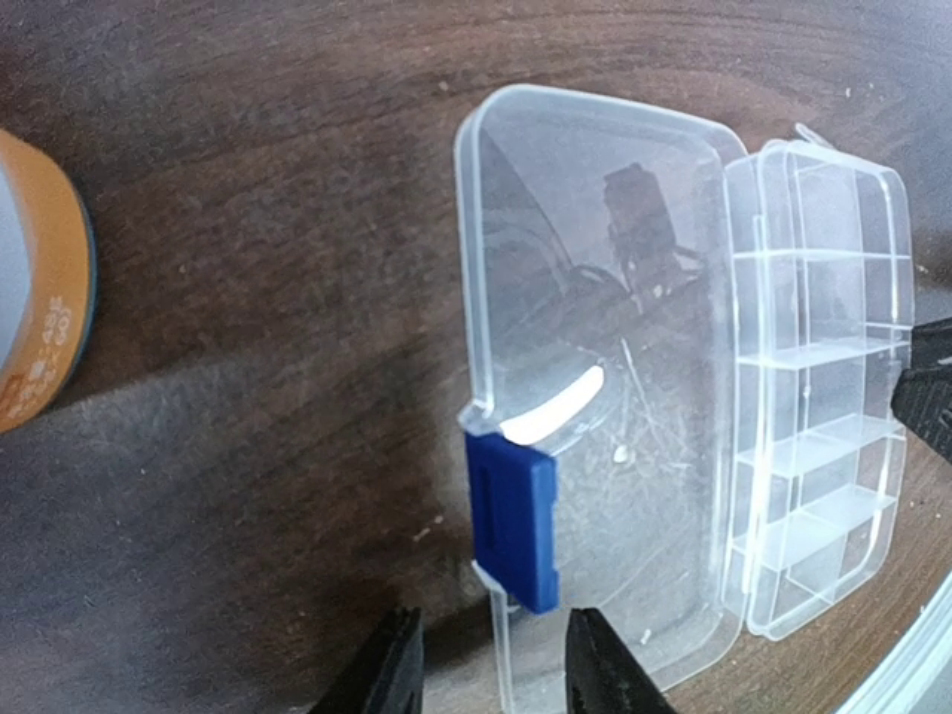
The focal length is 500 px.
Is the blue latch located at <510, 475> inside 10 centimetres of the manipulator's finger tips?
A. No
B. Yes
B.
